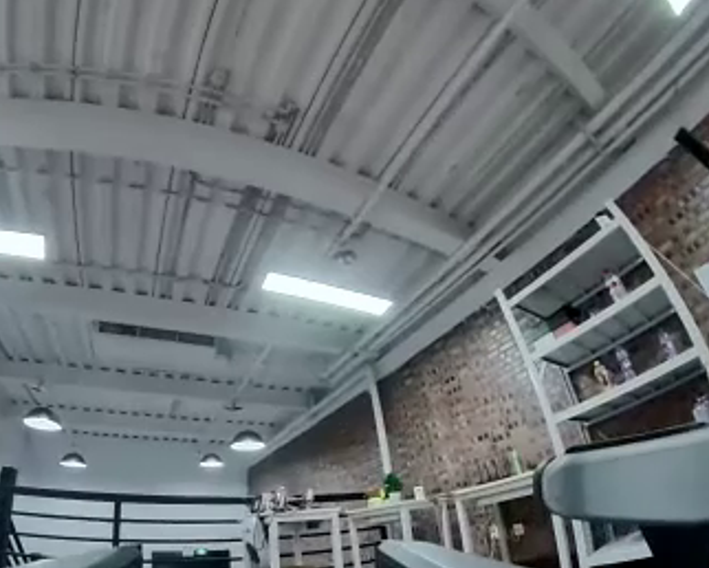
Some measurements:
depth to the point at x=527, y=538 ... 211 cm.
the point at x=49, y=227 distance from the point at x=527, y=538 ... 468 cm.
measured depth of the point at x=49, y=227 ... 210 cm.
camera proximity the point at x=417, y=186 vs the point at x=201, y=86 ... The point at x=201, y=86.
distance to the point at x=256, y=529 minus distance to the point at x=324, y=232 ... -124 cm.
